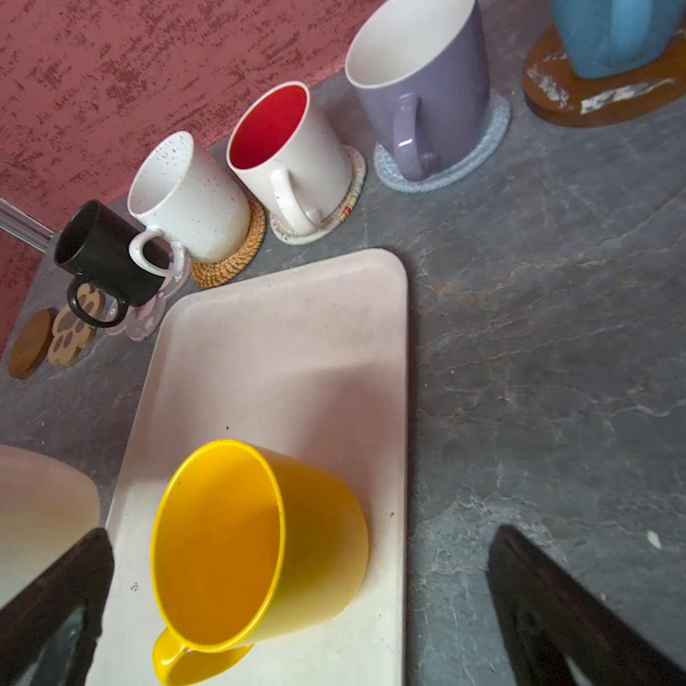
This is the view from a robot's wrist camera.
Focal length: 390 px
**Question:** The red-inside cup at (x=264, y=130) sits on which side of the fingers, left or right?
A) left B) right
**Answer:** A

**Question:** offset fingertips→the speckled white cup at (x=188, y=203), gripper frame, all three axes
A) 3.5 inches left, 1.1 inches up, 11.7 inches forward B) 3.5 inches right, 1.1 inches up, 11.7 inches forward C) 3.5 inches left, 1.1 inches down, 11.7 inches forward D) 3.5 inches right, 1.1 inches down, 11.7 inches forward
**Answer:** A

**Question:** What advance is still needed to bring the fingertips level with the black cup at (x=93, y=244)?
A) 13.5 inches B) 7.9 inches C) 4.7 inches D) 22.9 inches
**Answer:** A

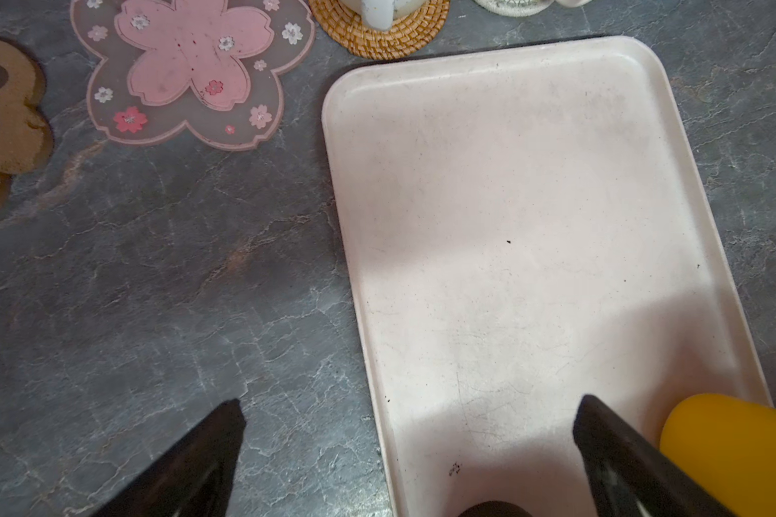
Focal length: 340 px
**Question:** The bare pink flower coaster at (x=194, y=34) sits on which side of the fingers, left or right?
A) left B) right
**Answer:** A

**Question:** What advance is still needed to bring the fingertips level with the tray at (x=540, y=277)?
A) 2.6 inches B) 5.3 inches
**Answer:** B

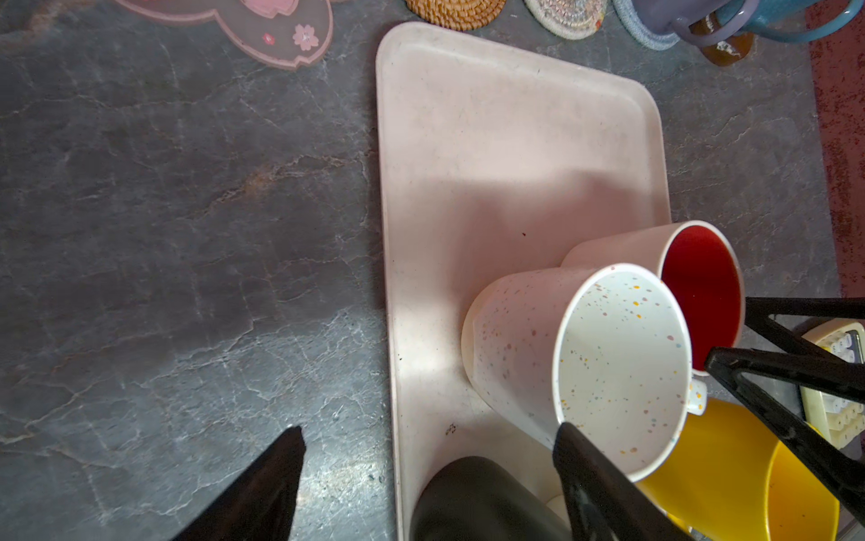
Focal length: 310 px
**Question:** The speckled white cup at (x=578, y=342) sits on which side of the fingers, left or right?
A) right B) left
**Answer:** A

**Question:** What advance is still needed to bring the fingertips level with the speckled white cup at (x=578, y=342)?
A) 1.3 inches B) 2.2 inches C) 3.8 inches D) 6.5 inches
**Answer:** C

